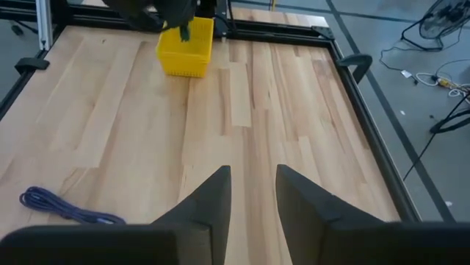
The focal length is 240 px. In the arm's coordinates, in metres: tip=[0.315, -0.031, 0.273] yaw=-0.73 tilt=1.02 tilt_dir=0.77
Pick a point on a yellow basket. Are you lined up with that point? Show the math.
Yellow basket: pixel (183, 56)
Going straight down, the gripper lands: below the image
Gap right in the image ≈ -0.090 m
Gap up in the image ≈ 0.382 m
Image right, in the arm's axes = (cos(yaw), sin(yaw)) = (cos(-0.73), sin(-0.73)) = (0.745, -0.667)
Image up, in the arm's axes = (-sin(yaw), cos(yaw)) = (0.667, 0.745)
Move = gap right · image right + gap up · image up = -0.090 · (0.745, -0.667) + 0.382 · (0.667, 0.745) = (0.188, 0.345) m
Goal = tip + move = (0.315, -0.031) + (0.188, 0.345) = (0.503, 0.314) m
Distance to move = √(0.188² + 0.345²) = 0.393 m
Lined up (within 0.02 m)? 0.393 ≥ 0.02, so no
